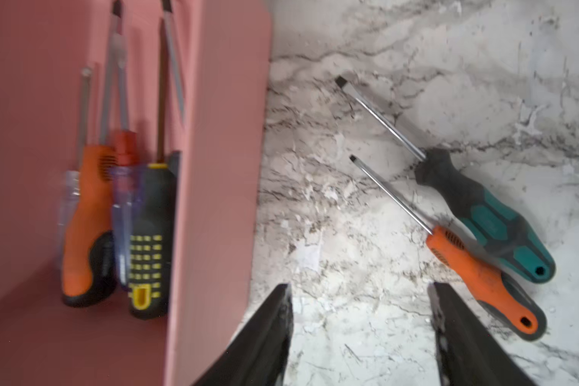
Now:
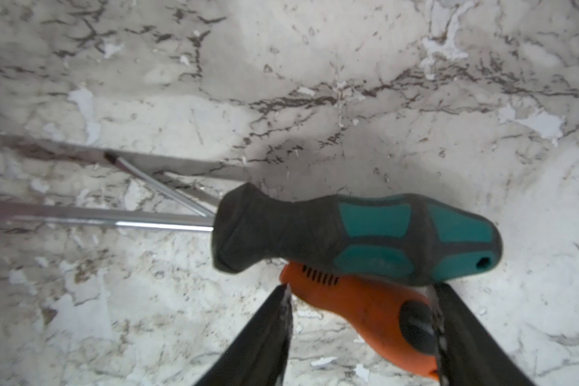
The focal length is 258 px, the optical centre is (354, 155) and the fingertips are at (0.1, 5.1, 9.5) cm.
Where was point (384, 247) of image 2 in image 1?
[498, 219]
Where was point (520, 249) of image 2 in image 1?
out of view
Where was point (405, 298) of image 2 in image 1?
[502, 270]
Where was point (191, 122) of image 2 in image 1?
[385, 154]
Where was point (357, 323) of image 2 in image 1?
[474, 276]
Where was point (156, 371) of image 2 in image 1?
[334, 299]
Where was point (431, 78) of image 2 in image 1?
[519, 144]
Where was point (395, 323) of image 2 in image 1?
[499, 280]
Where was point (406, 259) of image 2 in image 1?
[505, 232]
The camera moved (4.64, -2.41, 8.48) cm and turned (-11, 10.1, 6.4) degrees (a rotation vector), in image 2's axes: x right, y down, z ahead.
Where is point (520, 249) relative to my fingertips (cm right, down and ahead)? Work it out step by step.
In image 1: out of view, so can't triangulate
Depth ≈ 12.1 cm
Right of the camera ≈ 7.8 cm
Down from the camera ≈ 4.2 cm
From the fingertips = (right, down, depth) - fingertips = (7.8, 4.2, 12.1) - (0.1, 5.1, 9.5) = (7.7, -0.9, 2.6) cm
Would the fingertips close on that exact spot? no
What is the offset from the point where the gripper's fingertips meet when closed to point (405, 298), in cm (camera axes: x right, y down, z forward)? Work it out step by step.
In image 1: (502, 270)
Lens distortion: small
Corrected for the turn = (502, 270) rotated by (11, -10.1, -6.4) degrees = (448, 196)
Shift in y = 196 - 298 = -102 px
Pixels from centre = 196 - 155 = 41 px
Depth = (focal length * move down - pixels from centre * move ahead) / shift = (258 * (-2.41) - 41 * 8.48) / (-102) = (-621.78 - 347.68) / (-102) = -969.46 / (-102) = 9.5 cm
Right of the camera ≈ 1.9 cm
Down from the camera ≈ 4.9 cm
From the fingertips = (right, down, depth) - fingertips = (1.9, 4.9, 9.5) - (0.1, 5.1, 9.5) = (1.8, -0.2, 0.0) cm
Would the fingertips close on that exact spot? yes
